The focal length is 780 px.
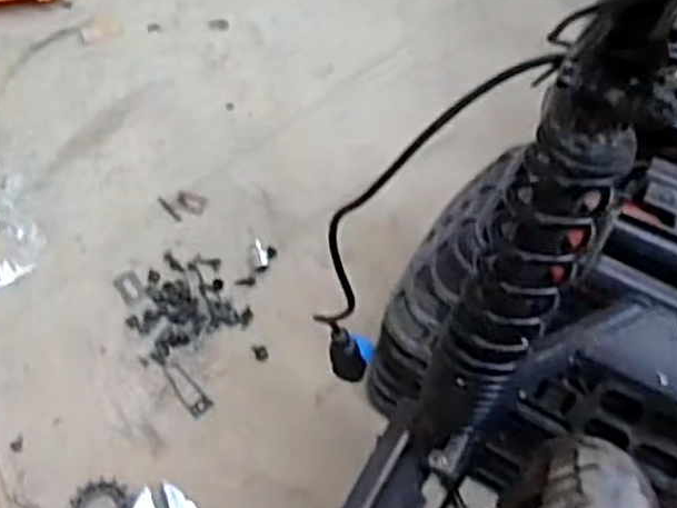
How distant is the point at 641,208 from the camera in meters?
0.602

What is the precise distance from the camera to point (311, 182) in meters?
1.028

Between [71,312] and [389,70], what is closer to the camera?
[71,312]

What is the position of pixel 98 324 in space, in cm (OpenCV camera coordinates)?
(-27.5, 7.9, 86.4)

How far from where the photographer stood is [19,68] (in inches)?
42.55

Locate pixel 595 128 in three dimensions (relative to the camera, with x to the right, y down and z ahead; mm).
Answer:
(107, -55, 353)

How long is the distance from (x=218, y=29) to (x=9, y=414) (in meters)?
0.665

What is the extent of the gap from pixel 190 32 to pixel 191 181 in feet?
0.972

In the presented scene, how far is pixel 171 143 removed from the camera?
3.403ft

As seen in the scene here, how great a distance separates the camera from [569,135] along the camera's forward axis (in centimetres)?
35.7

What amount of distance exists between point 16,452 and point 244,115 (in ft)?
1.795

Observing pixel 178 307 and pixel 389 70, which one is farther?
pixel 389 70

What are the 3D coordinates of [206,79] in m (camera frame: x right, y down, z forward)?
(-0.195, -0.256, 1.114)

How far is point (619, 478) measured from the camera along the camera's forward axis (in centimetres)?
46.4

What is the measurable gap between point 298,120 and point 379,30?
0.246 meters

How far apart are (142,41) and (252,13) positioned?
0.182 metres

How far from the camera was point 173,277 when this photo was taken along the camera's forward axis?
2.990ft

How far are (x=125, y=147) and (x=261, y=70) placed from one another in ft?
0.816

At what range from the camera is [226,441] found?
2.651ft

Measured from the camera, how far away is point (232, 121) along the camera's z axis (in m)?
1.074
